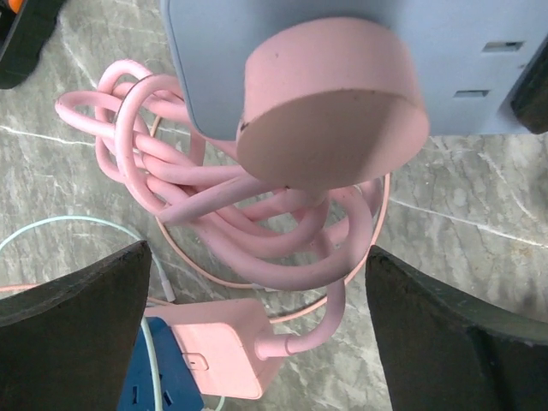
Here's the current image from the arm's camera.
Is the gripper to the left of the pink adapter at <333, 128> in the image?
yes
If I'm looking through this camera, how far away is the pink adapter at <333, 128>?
About 0.062m.
